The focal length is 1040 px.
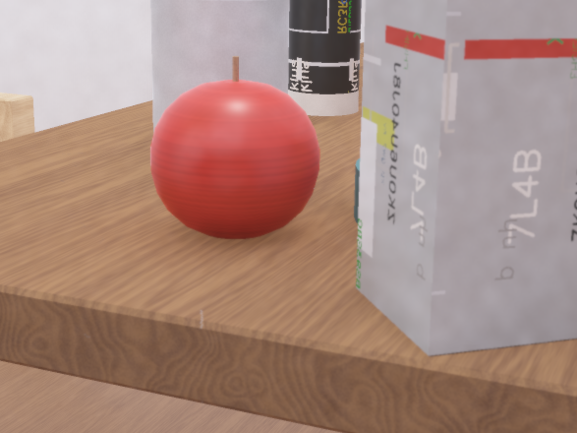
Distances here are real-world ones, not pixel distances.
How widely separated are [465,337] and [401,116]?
0.071 m

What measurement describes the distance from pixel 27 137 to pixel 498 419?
403 millimetres

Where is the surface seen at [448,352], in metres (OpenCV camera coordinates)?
(0.049, 0.042, 0.317)

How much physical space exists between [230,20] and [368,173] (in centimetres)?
18.4

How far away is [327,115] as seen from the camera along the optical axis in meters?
0.713

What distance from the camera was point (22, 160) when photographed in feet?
1.858

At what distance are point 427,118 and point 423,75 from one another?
0.51 inches

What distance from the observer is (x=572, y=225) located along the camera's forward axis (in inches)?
12.54

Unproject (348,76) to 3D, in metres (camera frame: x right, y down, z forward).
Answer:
(0.041, -0.096, 0.711)

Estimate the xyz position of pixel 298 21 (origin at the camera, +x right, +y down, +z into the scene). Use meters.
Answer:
(0.007, -0.132, 0.702)

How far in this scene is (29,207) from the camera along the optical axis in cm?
47.6

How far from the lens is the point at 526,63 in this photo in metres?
0.299

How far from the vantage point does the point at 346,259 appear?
408mm

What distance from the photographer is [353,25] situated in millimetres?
704

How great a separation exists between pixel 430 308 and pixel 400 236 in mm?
29

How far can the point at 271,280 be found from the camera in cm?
38.3

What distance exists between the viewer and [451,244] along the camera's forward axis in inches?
12.11
